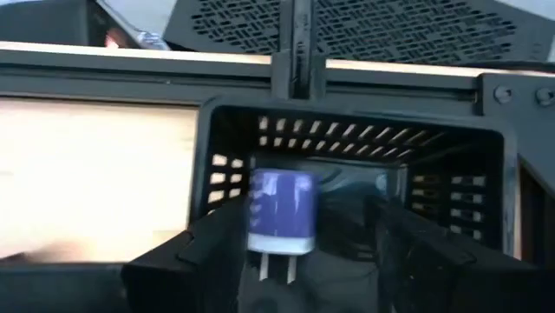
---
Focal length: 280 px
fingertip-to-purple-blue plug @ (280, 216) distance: 1.5 centimeters
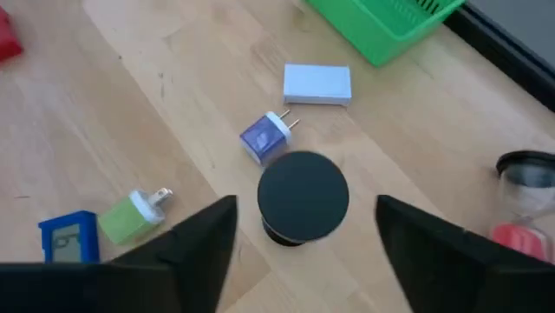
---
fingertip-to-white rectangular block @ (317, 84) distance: 17.3 centimeters
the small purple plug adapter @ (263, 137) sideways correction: left: 2.3 centimeters
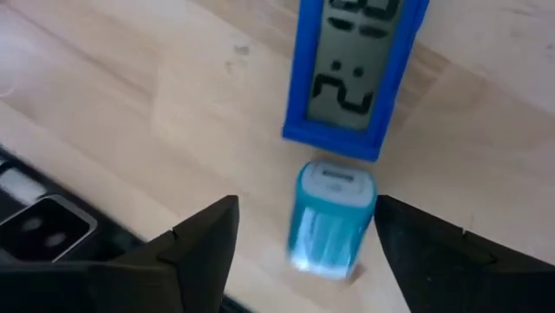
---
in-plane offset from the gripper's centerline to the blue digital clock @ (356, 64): right: 1.3 centimeters, then up: 5.2 centimeters
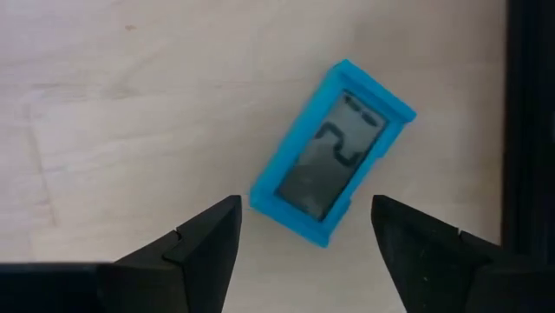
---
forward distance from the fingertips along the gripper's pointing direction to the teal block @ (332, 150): 1.1 centimeters
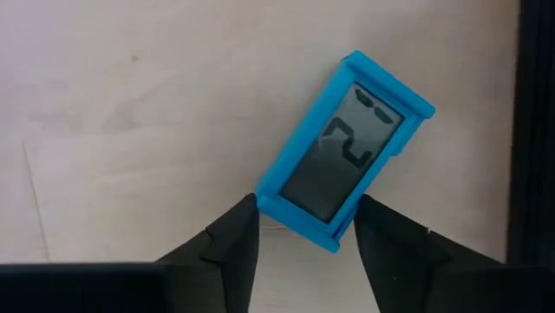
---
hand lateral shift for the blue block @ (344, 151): right: 1.2 centimeters
